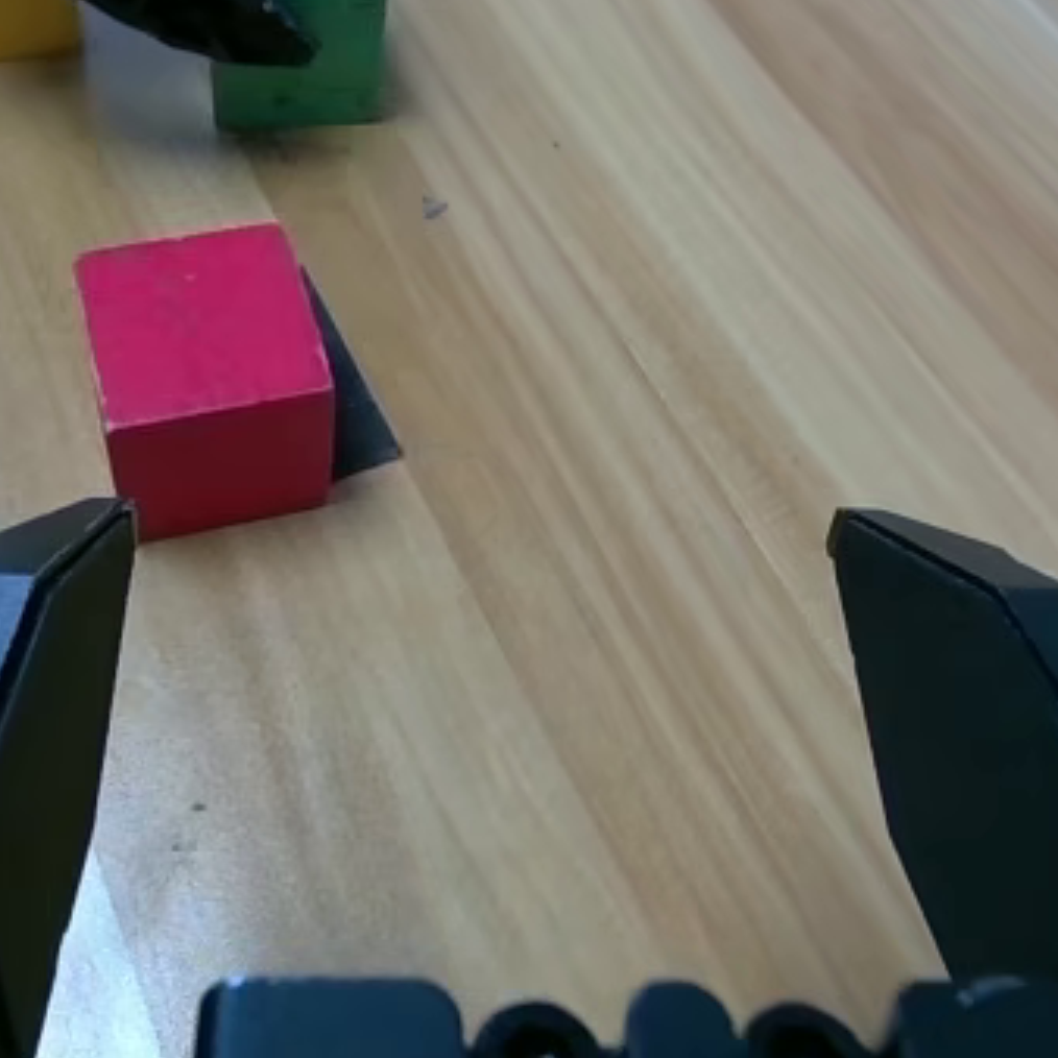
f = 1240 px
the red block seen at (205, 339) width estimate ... 3.8 centimetres
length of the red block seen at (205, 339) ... 5.3 centimetres
